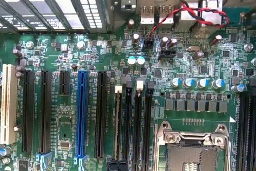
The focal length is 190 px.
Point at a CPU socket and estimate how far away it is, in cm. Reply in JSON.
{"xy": [194, 162], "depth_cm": 19.3}
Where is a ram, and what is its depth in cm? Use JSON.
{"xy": [118, 123], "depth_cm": 19.8}
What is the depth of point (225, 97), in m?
0.191
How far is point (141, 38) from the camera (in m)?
0.198
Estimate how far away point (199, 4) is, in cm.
16.7
